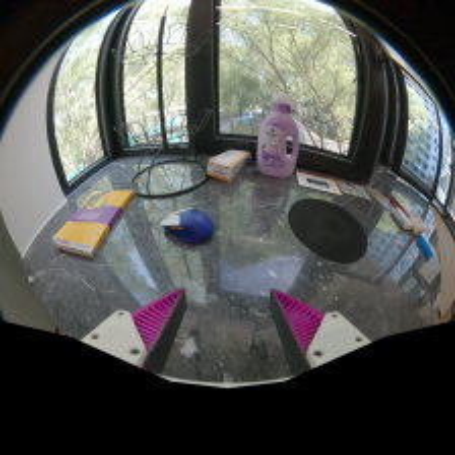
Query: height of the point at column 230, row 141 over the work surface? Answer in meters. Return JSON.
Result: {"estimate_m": 0.078}
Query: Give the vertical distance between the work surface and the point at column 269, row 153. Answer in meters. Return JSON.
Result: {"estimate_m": 0.079}
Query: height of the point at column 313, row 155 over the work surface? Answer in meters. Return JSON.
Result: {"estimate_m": 0.071}
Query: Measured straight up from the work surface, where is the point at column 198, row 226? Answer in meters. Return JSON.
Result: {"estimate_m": 0.028}
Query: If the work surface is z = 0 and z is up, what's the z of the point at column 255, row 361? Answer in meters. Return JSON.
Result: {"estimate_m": 0.000}
